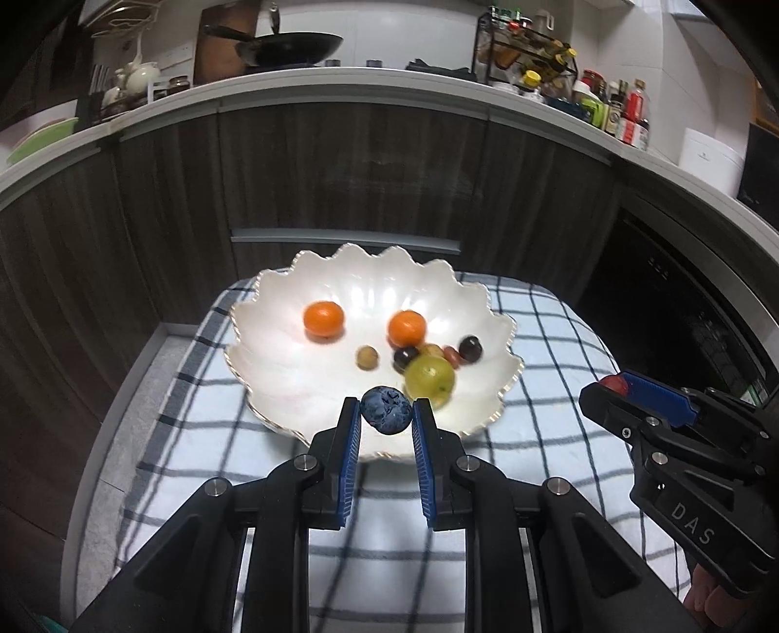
nearest to cam (the white scalloped bowl at <273, 341>|the dark blue wrinkled round fruit at <387, 409>):
the dark blue wrinkled round fruit
the dark blue wrinkled round fruit at <387, 409> - width:
2cm
